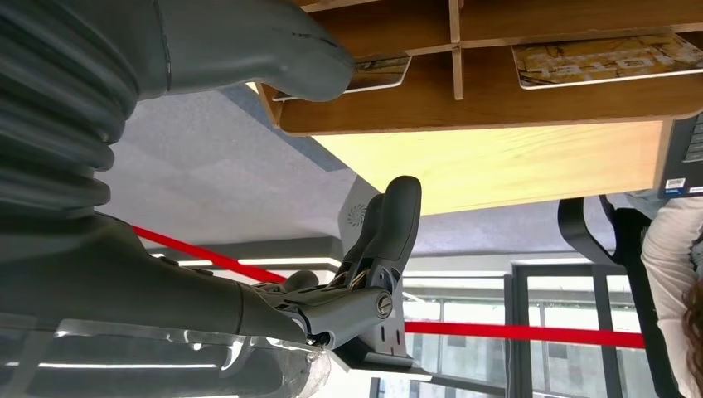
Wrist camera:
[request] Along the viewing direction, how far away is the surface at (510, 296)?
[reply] 3.784 meters
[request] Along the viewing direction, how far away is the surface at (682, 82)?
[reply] 0.146 meters
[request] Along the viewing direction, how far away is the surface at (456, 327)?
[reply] 1.491 meters
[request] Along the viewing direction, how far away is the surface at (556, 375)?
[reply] 3.281 meters
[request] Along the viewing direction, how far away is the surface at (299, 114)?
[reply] 0.197 meters
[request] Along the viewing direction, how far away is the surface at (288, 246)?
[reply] 3.809 meters
